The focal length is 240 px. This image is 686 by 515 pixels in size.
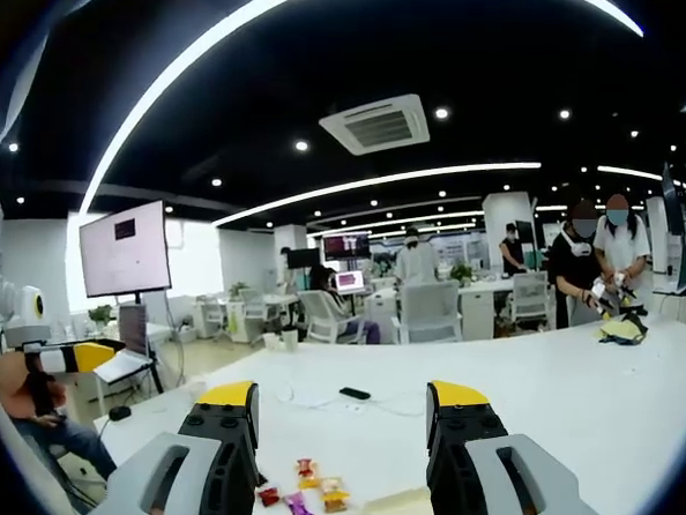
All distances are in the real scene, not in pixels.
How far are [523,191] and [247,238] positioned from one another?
6.941 metres

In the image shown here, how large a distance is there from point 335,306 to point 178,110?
2638mm

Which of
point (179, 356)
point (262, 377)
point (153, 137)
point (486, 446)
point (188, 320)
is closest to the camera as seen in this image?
point (486, 446)

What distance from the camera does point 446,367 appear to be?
0.805 metres

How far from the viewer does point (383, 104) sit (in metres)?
1.808

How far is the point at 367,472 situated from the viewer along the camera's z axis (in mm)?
347

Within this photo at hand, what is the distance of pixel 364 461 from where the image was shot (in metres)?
0.385

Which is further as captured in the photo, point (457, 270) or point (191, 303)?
point (191, 303)

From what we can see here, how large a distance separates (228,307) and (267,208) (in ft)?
7.065

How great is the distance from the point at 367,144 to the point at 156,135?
256.8 centimetres

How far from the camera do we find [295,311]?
421.5 centimetres

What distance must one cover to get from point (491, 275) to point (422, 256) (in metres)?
1.777

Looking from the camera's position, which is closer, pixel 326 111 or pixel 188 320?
pixel 326 111

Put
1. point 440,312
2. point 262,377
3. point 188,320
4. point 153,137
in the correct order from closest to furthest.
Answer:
point 262,377 < point 440,312 < point 153,137 < point 188,320

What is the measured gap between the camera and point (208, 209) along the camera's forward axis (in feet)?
15.982

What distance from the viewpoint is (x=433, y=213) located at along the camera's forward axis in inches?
195.15

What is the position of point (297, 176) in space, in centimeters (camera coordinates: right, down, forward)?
(-78.7, -142.0, 403.6)

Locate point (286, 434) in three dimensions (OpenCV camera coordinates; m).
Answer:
(-0.147, 0.458, 0.500)

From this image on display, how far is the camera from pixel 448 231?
492.0 centimetres

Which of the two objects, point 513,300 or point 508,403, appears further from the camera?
point 513,300

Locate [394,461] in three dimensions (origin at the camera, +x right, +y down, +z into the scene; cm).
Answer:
(10.9, 42.6, 37.3)

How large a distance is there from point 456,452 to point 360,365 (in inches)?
38.98

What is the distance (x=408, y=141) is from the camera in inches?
97.04
